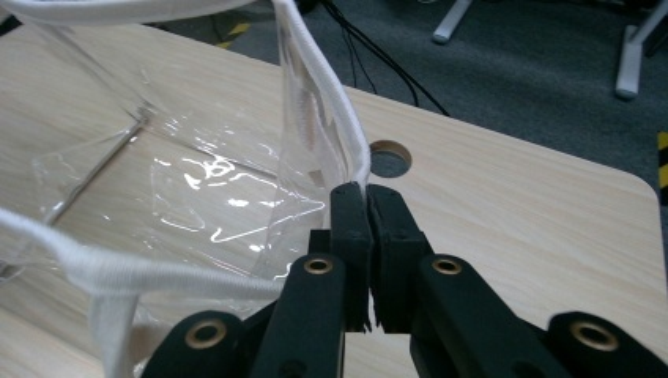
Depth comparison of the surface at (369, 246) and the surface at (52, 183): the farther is the surface at (52, 183).
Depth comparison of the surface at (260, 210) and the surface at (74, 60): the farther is the surface at (74, 60).
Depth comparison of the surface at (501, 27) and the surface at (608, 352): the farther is the surface at (501, 27).
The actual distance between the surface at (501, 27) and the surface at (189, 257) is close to 181.4 cm.
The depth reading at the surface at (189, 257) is 29.0 cm.
